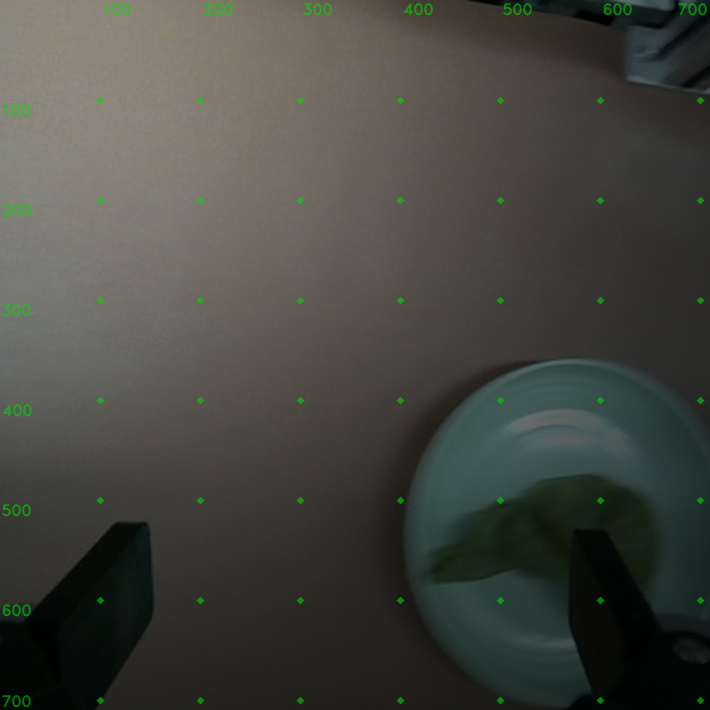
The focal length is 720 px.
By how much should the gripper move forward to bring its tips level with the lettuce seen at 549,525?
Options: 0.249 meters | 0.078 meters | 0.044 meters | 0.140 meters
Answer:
0.249 meters
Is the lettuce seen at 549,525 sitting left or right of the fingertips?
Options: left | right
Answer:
right
